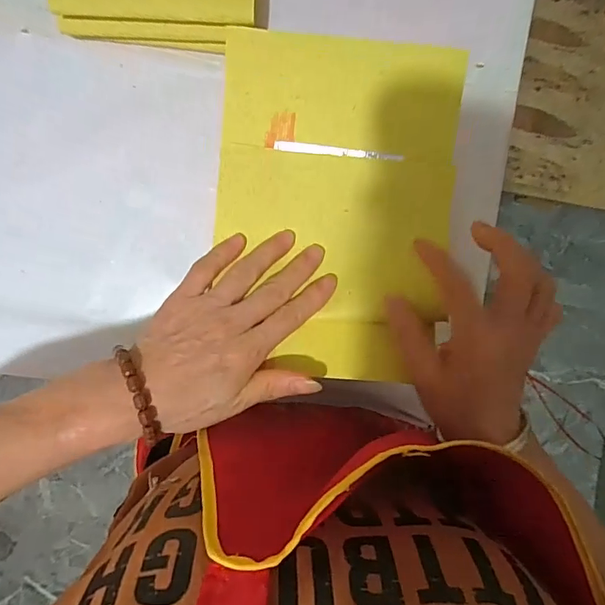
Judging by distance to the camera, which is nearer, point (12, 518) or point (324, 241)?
point (324, 241)

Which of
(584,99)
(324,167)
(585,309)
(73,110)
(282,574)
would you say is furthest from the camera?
(585,309)

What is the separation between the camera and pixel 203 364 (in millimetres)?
277

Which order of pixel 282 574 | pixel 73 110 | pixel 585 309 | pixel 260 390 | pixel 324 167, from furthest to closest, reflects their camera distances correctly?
pixel 585 309 > pixel 73 110 > pixel 324 167 > pixel 260 390 > pixel 282 574

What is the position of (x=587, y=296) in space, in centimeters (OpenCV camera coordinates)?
(88.0, -1.7, 143.7)

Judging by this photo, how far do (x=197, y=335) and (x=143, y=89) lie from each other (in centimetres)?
26.7

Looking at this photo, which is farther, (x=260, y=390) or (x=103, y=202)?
(x=103, y=202)

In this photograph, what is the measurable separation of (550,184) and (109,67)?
117.8 cm

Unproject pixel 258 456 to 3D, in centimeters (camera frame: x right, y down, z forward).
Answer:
(-2.6, 9.1, 27.5)

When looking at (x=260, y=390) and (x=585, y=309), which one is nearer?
(x=260, y=390)

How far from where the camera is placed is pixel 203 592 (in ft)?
0.557

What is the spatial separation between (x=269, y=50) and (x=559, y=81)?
118.8cm

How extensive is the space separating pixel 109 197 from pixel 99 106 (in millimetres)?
81

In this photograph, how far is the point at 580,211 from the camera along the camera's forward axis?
1.324 metres

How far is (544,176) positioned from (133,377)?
1281mm

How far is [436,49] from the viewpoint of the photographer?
0.296 metres

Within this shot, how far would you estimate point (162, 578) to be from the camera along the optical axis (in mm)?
176

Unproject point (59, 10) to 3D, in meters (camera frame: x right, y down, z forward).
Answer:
(-0.197, -0.236, 0.377)

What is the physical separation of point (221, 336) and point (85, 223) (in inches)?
9.05

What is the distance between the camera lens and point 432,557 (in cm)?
19.2

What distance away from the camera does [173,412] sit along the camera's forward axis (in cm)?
27.0

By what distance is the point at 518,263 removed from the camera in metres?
0.262

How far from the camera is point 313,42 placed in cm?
29.9
